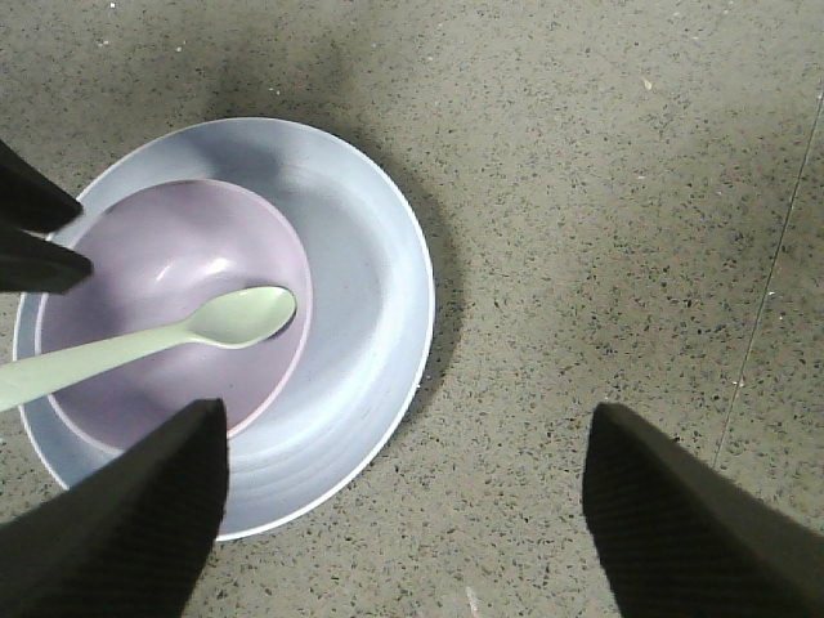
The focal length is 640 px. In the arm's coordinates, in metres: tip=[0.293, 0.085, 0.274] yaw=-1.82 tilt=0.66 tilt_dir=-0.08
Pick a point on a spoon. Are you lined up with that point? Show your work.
Spoon: pixel (241, 318)
Where the gripper would land, going straight down: (459, 460)
Offset right in the picture ~ -0.112 m
Offset up in the picture ~ 0.070 m
Picture right, in the arm's axes = (cos(yaw), sin(yaw)) = (cos(-1.82), sin(-1.82)) = (-0.247, -0.969)
Picture up, in the arm's axes = (-sin(yaw), cos(yaw)) = (0.969, -0.247)
Move = offset right * picture right + offset up * picture up = -0.112 * (-0.247, -0.969) + 0.070 * (0.969, -0.247) = (0.095, 0.091) m
Goal = tip + move = (0.293, 0.085) + (0.095, 0.091) = (0.388, 0.176) m
Distance to move = sqrt(0.095**2 + 0.091**2) = 0.132 m
Lined up (within 0.02 m)? 0.132 >= 0.02, so no
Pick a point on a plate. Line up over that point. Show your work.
Plate: pixel (344, 399)
Where the gripper would land, going straight down: (459, 460)
Offset right in the picture ~ -0.058 m
Offset up in the picture ~ 0.030 m
Picture right, in the arm's axes = (cos(yaw), sin(yaw)) = (cos(-1.82), sin(-1.82)) = (-0.247, -0.969)
Picture up, in the arm's axes = (-sin(yaw), cos(yaw)) = (0.969, -0.247)
Move = offset right * picture right + offset up * picture up = -0.058 * (-0.247, -0.969) + 0.030 * (0.969, -0.247) = (0.043, 0.049) m
Goal = tip + move = (0.293, 0.085) + (0.043, 0.049) = (0.336, 0.134) m
Distance to move = sqrt(0.043**2 + 0.049**2) = 0.065 m
Lined up already (within 0.02 m)? 0.065 >= 0.02, so no
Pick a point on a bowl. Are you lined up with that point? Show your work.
Bowl: pixel (175, 245)
Where the gripper would land, going straight down: (459, 460)
Offset right in the picture ~ -0.152 m
Offset up in the picture ~ 0.111 m
Picture right, in the arm's axes = (cos(yaw), sin(yaw)) = (cos(-1.82), sin(-1.82)) = (-0.247, -0.969)
Picture up, in the arm's axes = (-sin(yaw), cos(yaw)) = (0.969, -0.247)
Move = offset right * picture right + offset up * picture up = -0.152 * (-0.247, -0.969) + 0.111 * (0.969, -0.247) = (0.145, 0.120) m
Goal = tip + move = (0.293, 0.085) + (0.145, 0.120) = (0.438, 0.205) m
Distance to move = sqrt(0.145**2 + 0.120**2) = 0.188 m
Lined up (within 0.02 m)? 0.188 >= 0.02, so no
